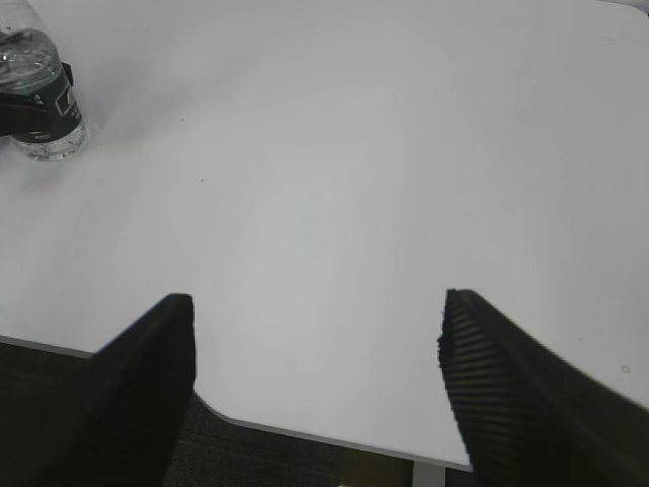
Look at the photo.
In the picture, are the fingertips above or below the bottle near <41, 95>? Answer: The fingertips appear below the bottle near <41, 95> in the picture.
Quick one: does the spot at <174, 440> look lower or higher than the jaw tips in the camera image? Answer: In the camera image, the spot at <174, 440> appears lower than the jaw tips.
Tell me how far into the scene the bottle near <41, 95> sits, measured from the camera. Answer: The depth is 39.2 cm.
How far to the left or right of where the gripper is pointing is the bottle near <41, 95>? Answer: 21.4 cm to the left to line up with the bottle near <41, 95>.
